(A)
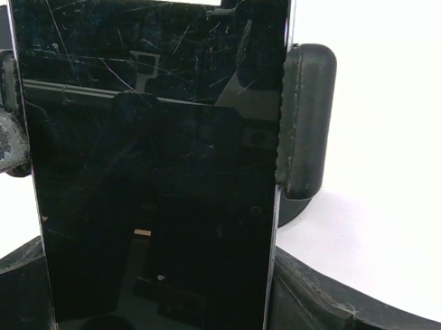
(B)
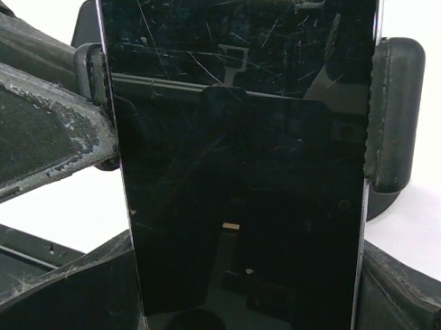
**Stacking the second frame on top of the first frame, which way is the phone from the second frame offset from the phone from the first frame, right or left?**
Right.

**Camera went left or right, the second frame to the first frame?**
Right.

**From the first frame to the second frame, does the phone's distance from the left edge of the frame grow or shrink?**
Grow.

